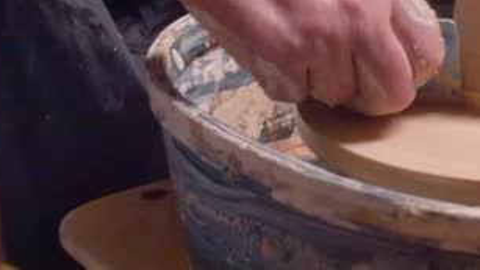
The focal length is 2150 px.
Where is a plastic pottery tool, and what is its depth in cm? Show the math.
Position in the image: (446, 71)
Endpoints: (440, 100), (454, 22)
Size in pixels = sqrt((454 - 440)^2 + (100 - 22)^2) = 79 px
Actual size: about 4.4 cm
Distance = focal length * actual size / size in pixels = 2150 * 4.4 / 79 = 119.7 cm
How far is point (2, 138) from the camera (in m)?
1.298
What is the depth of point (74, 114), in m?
1.305
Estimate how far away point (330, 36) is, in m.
1.127
